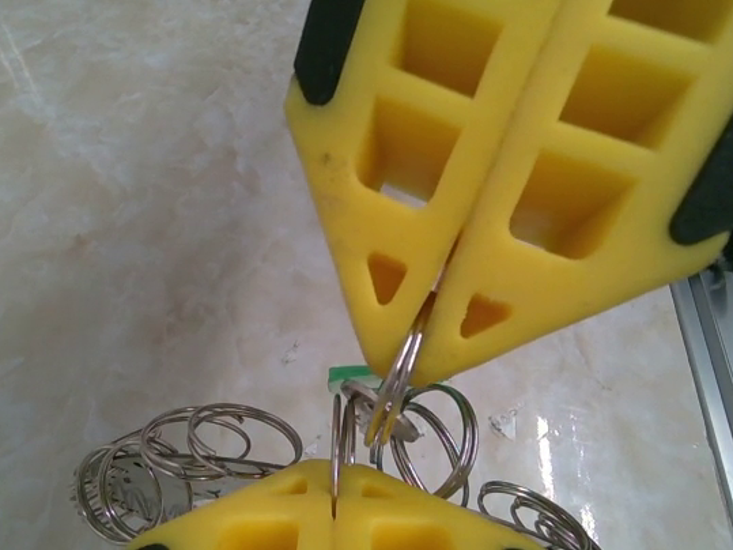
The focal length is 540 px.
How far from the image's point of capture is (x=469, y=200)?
0.062 meters

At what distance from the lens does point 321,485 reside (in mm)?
79

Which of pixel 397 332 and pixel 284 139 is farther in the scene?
pixel 284 139

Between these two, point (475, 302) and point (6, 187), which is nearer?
point (475, 302)

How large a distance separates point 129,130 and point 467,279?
38.3 cm

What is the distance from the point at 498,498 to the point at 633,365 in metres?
0.110

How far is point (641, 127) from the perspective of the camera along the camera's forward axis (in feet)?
0.206

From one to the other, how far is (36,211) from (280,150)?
0.166m

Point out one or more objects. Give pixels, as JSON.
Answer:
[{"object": "keyring", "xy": [129, 489]}]

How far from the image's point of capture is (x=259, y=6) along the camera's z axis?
1.624 feet

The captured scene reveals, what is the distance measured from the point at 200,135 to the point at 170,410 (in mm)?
211

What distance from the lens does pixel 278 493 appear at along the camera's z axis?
77 millimetres

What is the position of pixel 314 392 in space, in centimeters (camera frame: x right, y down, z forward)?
(-2.7, 6.0, 27.1)

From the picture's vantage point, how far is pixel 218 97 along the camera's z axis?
1.350ft

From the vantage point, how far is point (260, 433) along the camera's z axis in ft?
0.841

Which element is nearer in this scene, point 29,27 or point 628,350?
point 628,350

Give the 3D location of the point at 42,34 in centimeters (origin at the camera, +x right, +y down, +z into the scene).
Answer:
(-28.0, -20.8, 44.8)

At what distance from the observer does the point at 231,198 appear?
0.348m
